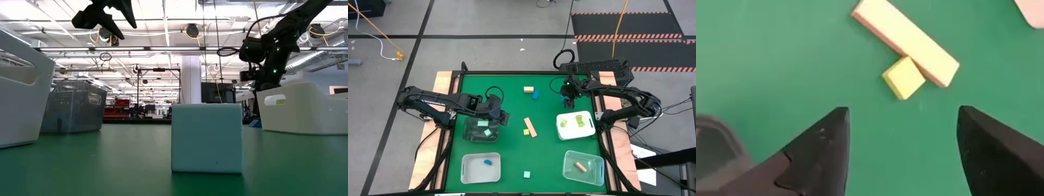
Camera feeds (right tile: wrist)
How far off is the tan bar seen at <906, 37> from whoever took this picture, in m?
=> Depth: 0.33 m.
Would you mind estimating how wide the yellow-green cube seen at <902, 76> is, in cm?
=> My estimate is 3 cm.
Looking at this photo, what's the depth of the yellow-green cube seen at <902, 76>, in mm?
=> That's 323 mm.
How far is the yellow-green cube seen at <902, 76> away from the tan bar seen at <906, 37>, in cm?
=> It comes to 4 cm.
